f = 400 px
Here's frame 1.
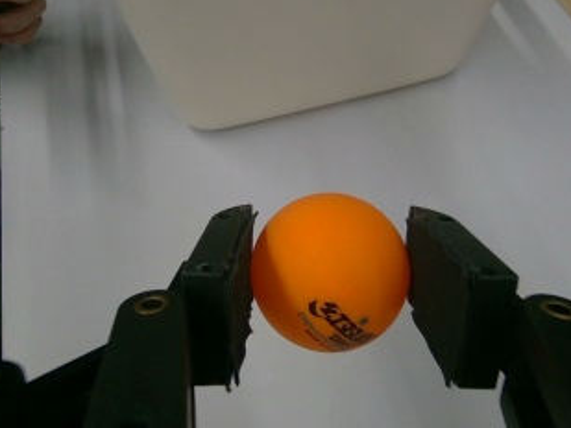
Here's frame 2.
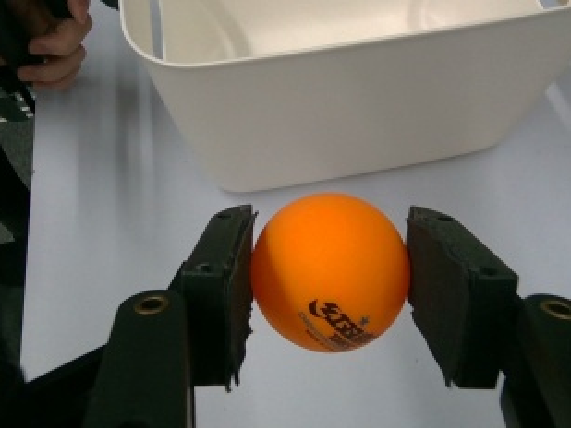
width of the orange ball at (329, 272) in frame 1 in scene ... 4 cm.
